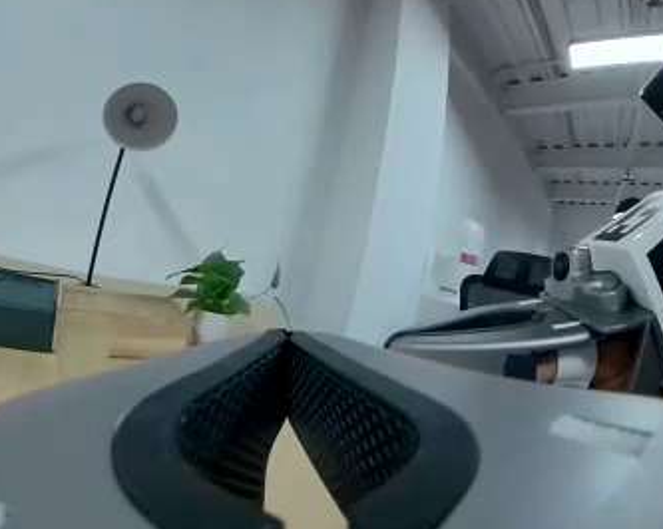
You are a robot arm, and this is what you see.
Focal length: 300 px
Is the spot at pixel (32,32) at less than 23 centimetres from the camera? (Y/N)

N

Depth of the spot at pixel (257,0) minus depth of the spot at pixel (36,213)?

roughly 26.7 centimetres

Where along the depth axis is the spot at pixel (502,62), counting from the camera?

roughly 233.9 centimetres

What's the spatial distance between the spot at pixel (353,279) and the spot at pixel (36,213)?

roughly 110.6 centimetres

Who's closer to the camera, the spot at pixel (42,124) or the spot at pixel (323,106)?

the spot at pixel (42,124)

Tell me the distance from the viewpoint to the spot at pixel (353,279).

roughly 123.0 centimetres

